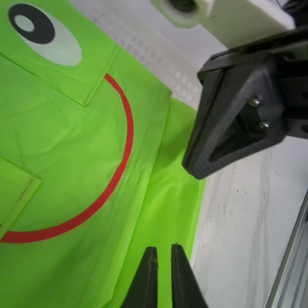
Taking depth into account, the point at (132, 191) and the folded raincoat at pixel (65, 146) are 7.4 cm apart.
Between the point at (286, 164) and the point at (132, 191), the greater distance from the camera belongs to the point at (286, 164).
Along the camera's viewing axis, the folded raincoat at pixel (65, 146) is 16.1 cm out.
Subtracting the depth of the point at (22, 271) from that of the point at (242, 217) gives 19.7 cm.
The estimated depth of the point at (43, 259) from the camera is 13.3 cm.
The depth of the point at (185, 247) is 17.6 cm.
